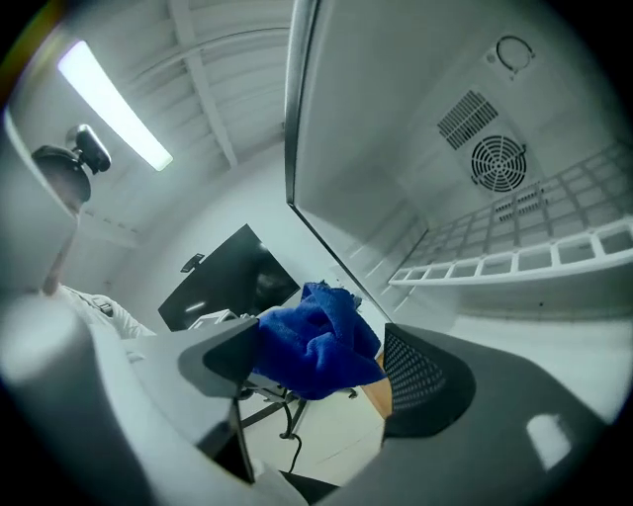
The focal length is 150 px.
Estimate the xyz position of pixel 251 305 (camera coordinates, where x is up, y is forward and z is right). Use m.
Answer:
(-0.448, 1.092, -0.539)

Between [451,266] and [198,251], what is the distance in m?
2.103

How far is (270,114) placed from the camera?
153.9 centimetres

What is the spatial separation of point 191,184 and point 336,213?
7.980 feet

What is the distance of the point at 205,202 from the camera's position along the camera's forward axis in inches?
63.93

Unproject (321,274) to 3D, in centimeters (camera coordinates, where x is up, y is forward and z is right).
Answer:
(-27.1, 163.8, 2.8)

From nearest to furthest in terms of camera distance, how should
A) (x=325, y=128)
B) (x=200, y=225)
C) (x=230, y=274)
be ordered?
(x=325, y=128) < (x=230, y=274) < (x=200, y=225)

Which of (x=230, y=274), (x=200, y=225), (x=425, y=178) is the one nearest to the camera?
(x=425, y=178)

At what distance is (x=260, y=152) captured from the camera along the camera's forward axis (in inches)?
72.58

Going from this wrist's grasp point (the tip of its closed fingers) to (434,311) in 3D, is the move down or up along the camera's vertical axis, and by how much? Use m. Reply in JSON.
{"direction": "down", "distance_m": 0.069}

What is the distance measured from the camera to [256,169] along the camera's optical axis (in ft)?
5.857

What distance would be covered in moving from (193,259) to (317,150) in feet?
5.111

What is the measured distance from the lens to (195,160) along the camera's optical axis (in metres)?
1.368

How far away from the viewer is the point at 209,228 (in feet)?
5.150

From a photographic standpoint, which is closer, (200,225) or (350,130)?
(350,130)

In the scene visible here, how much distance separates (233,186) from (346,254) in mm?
2050

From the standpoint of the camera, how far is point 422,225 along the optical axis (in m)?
0.269

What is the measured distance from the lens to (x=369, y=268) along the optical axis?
0.768 ft

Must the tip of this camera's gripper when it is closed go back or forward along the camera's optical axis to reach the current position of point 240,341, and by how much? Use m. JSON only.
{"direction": "back", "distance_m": 0.046}

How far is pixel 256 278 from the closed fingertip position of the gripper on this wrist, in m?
1.156

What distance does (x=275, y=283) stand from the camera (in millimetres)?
1145

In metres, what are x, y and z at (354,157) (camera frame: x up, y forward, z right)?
(0.138, 0.200, 0.053)

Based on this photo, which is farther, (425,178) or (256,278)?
(256,278)

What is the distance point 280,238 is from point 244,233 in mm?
501

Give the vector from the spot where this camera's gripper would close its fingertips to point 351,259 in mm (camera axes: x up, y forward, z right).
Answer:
(38, 126, 58)

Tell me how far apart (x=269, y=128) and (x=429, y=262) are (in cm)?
251.7

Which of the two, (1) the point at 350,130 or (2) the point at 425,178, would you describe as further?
(2) the point at 425,178
